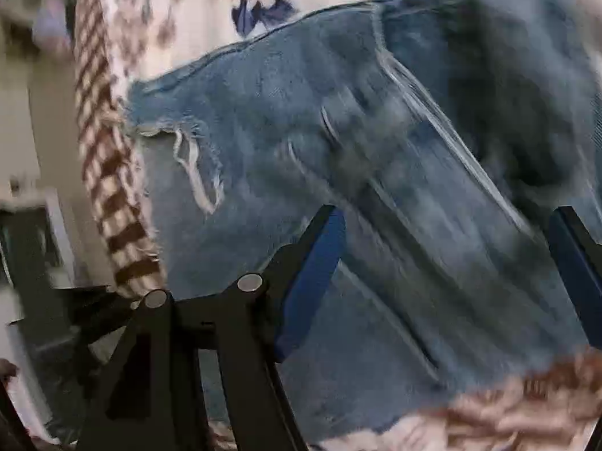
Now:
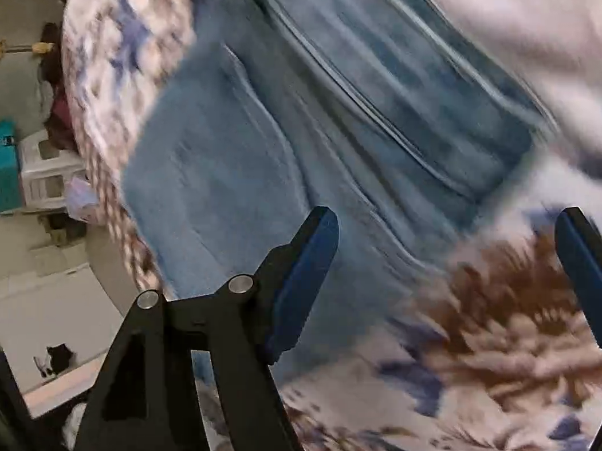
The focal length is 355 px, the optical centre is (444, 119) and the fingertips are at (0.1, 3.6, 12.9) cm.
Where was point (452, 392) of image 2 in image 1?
[414, 420]
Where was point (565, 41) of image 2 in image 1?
out of view
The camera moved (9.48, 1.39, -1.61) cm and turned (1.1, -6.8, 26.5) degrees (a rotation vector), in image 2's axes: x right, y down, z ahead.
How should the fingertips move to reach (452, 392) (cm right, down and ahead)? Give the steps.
Same point in image 1: (414, 420)
Lens distortion: too large to triangulate
Estimated depth ≈ 19.8 cm
Right of the camera ≈ 0.6 cm
Down from the camera ≈ 19.6 cm
From the fingertips = (right, down, depth) - fingertips = (0.6, 19.6, 19.8) - (0.1, 3.6, 12.9) = (0.5, 16.0, 6.9) cm
Between the fingers? no
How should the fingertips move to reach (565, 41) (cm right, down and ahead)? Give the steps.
Same point in image 1: out of view, so can't triangulate
Estimated depth ≈ 16.3 cm
Right of the camera ≈ 5.9 cm
Down from the camera ≈ -3.8 cm
From the fingertips = (right, down, depth) - fingertips = (5.9, -3.8, 16.3) - (0.1, 3.6, 12.9) = (5.8, -7.4, 3.4) cm
Between the fingers? no
